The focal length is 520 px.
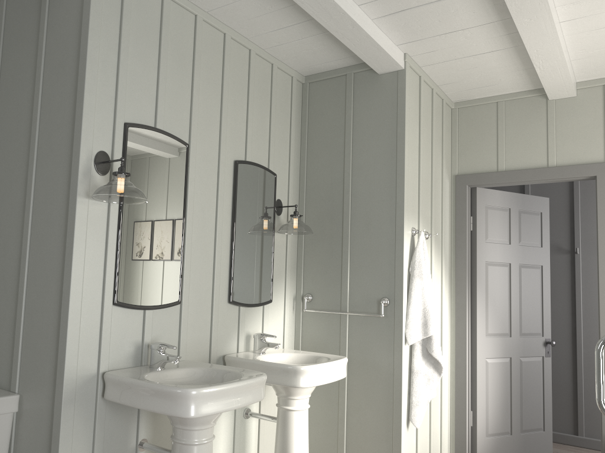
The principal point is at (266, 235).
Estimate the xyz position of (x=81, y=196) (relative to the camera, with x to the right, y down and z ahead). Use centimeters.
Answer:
(-78, -16, 220)

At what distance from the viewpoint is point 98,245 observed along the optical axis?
89.6 inches

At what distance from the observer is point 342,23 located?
275cm

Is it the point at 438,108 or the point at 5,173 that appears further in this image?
the point at 438,108

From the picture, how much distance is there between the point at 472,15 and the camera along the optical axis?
9.19 ft

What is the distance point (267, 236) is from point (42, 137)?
1439 millimetres

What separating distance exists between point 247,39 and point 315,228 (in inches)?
50.8

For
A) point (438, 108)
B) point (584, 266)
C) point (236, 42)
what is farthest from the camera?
point (584, 266)

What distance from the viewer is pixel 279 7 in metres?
2.80

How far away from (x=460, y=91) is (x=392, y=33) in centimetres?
111

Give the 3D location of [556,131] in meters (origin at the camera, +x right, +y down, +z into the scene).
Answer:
(2.05, -0.73, 3.68)

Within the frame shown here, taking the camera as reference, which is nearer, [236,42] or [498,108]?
[236,42]

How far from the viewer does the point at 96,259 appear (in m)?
2.27

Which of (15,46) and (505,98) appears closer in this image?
(15,46)

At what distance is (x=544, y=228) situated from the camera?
4281mm

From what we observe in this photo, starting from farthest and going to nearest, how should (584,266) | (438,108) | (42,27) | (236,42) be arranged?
(584,266)
(438,108)
(236,42)
(42,27)

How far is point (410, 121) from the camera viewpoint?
3.36m

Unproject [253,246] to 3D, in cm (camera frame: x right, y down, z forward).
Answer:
(-7, 7, 317)

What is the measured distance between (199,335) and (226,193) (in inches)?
32.2

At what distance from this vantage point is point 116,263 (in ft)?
7.65

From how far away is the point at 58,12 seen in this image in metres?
2.42

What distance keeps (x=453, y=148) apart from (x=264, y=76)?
168 cm

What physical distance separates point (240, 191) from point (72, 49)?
1183 mm
